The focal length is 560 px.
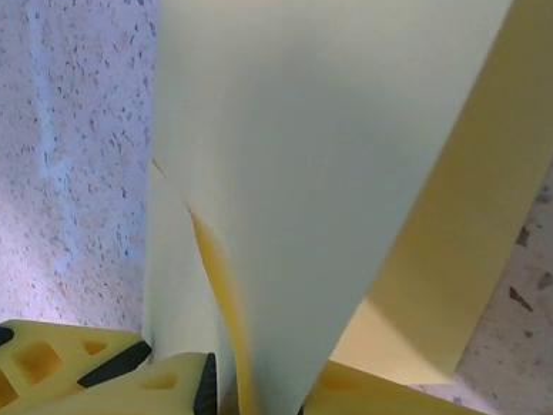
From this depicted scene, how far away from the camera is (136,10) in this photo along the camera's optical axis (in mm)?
140

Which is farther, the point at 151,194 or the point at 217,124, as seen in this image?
the point at 151,194

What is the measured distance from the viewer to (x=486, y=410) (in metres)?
0.098

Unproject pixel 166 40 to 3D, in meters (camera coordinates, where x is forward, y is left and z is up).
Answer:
(0.132, 0.027, 0.041)

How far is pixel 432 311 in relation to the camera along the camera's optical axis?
99mm

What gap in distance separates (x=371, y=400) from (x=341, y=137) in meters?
0.037

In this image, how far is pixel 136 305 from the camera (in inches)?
7.33

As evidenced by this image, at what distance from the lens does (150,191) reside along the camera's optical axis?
0.158 m

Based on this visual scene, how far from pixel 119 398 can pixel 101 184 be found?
118 mm

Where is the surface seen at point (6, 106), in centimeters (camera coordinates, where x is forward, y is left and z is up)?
(22.9, 11.6, 4.3)

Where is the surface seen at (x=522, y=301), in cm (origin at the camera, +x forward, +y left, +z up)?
(8.8, -3.7, -1.4)

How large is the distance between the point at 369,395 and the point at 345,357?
0.042 m

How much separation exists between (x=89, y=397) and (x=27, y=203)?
188 millimetres

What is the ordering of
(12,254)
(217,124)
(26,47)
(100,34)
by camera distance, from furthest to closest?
1. (12,254)
2. (26,47)
3. (100,34)
4. (217,124)

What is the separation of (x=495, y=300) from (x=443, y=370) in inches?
0.73

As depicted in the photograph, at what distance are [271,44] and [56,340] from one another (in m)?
0.103

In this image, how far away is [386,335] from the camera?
108 millimetres

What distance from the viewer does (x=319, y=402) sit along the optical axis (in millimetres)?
73

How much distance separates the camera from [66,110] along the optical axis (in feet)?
0.610

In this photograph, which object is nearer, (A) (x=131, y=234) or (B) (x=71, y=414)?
(B) (x=71, y=414)

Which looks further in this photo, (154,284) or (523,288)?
(154,284)

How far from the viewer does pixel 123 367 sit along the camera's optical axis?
0.511 feet

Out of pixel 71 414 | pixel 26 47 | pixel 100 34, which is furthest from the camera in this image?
pixel 26 47
